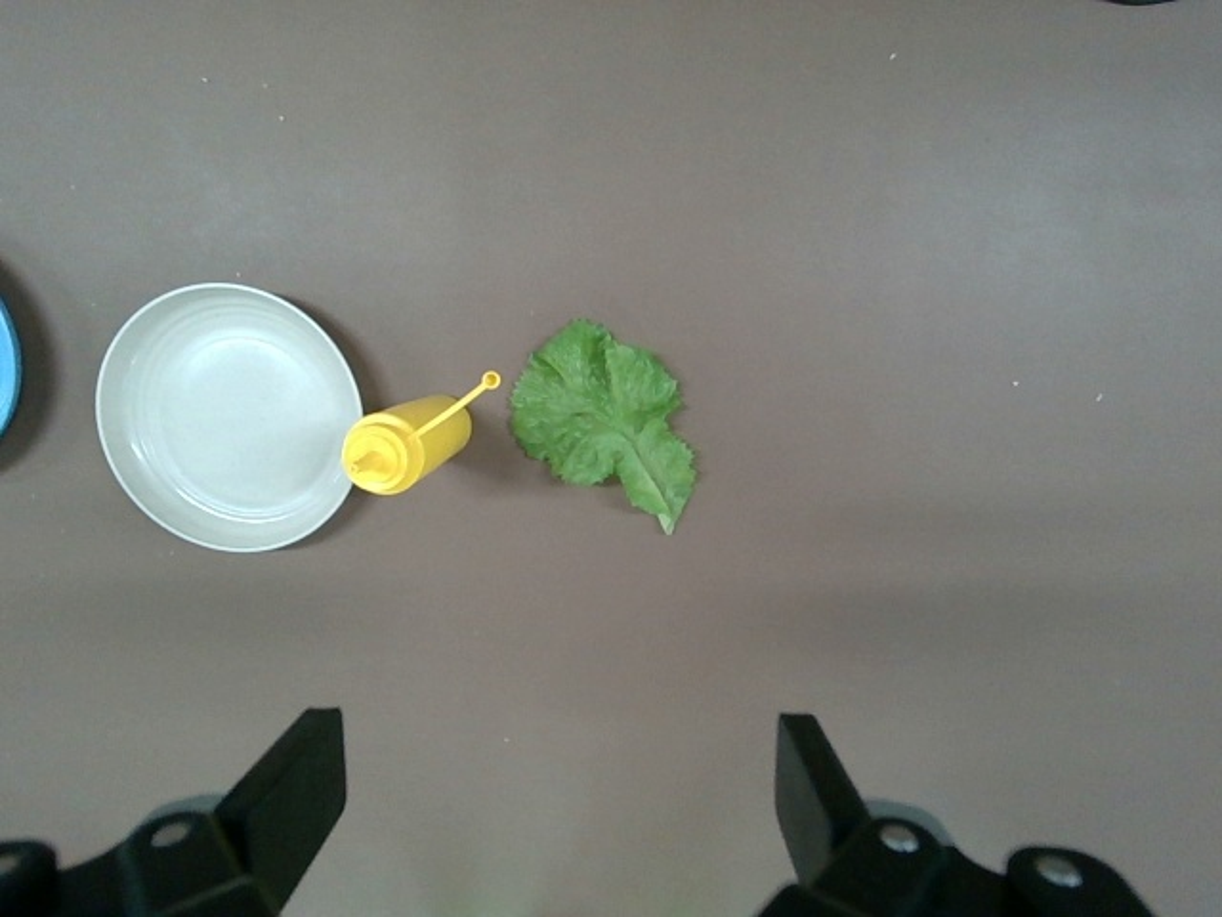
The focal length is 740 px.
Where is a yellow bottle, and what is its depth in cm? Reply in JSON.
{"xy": [396, 444], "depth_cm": 41.1}
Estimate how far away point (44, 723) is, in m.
0.61
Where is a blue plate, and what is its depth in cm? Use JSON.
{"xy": [10, 352], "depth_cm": 53.1}
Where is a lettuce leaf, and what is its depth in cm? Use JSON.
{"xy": [592, 402], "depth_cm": 54.4}
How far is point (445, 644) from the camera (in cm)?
59.2
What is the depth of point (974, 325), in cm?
54.0
